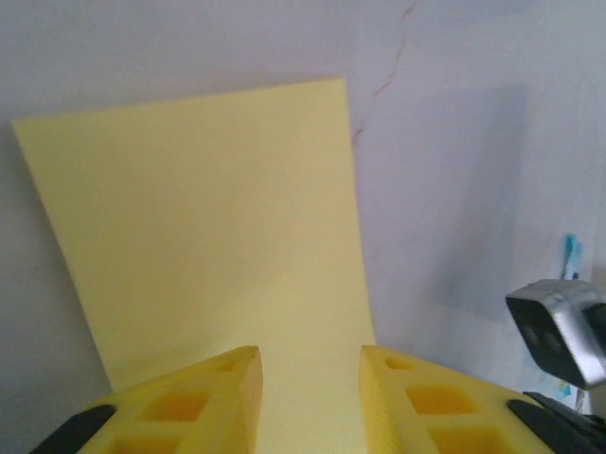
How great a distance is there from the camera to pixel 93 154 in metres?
0.08

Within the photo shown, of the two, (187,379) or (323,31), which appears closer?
(187,379)

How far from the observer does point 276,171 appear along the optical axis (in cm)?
11.5

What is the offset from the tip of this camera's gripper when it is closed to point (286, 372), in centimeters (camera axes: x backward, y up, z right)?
(-3.5, -1.6, -0.7)

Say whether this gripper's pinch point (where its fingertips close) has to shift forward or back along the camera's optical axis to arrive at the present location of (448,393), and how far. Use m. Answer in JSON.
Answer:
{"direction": "back", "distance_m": 0.023}

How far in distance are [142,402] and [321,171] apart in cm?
8.8

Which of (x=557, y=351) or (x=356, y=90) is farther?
(x=557, y=351)

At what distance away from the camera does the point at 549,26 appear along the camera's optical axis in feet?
0.89

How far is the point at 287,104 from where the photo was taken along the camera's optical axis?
0.376 feet

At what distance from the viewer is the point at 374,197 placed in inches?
5.92

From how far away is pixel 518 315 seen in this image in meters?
0.19

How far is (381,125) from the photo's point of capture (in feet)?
0.49

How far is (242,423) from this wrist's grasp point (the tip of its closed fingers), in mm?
25

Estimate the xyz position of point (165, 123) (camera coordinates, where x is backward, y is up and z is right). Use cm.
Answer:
(-9.0, 2.5, -3.4)

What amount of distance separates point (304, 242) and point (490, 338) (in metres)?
0.20

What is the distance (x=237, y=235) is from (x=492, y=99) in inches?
7.39

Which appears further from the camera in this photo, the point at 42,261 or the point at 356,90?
the point at 356,90

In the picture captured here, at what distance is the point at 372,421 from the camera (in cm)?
7.9

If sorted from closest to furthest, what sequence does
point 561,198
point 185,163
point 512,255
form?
point 185,163, point 512,255, point 561,198

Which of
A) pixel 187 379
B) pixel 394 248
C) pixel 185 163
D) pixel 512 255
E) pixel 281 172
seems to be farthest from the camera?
pixel 512 255

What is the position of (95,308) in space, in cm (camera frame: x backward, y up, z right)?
(-8.4, -1.9, -4.7)

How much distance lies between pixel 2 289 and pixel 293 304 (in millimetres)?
79

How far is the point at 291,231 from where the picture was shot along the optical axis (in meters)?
0.12

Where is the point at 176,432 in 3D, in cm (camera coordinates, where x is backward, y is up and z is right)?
(-5.8, -3.2, -2.0)

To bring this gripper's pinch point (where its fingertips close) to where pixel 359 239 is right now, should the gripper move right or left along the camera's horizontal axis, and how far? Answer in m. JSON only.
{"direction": "right", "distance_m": 0.020}

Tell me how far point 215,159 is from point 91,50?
0.04m

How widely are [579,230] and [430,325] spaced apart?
33.7cm
